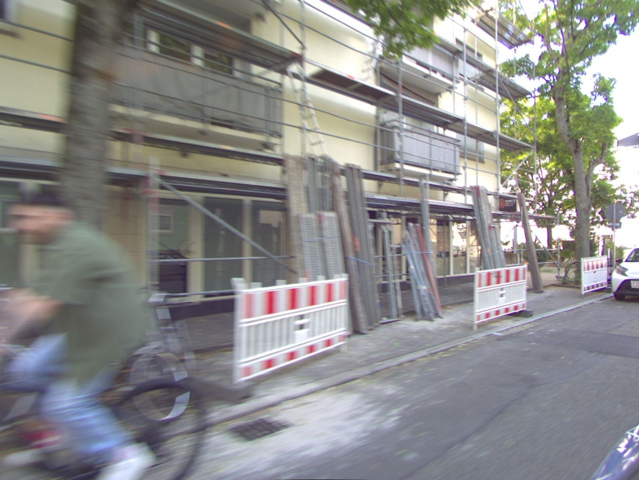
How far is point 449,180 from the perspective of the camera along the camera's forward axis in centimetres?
1316

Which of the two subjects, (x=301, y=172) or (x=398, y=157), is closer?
(x=301, y=172)

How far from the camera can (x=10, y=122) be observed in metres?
5.40

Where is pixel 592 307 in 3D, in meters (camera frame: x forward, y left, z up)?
(9.48, -6.53, -1.55)

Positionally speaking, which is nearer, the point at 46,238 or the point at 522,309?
the point at 46,238

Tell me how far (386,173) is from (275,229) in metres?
2.98

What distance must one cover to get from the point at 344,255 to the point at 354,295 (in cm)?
69

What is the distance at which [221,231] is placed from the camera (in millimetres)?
8071

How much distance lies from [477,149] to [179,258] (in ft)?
40.3

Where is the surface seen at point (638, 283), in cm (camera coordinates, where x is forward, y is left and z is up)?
(1035, -833, -110)

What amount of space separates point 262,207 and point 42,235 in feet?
21.9

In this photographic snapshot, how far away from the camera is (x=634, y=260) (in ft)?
36.0

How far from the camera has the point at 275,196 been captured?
8140mm

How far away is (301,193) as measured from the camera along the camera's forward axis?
22.1ft

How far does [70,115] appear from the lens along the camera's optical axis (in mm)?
3780

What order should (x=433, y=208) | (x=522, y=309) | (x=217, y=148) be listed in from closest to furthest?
1. (x=217, y=148)
2. (x=522, y=309)
3. (x=433, y=208)

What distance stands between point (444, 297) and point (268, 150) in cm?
570

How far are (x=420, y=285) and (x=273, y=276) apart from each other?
319cm

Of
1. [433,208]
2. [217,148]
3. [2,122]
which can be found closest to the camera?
[2,122]

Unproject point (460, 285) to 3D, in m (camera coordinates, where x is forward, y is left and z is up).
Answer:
(12.68, -4.49, -1.39)

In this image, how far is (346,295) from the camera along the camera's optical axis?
693cm

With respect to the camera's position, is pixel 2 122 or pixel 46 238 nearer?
pixel 46 238

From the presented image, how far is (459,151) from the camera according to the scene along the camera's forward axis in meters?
12.3
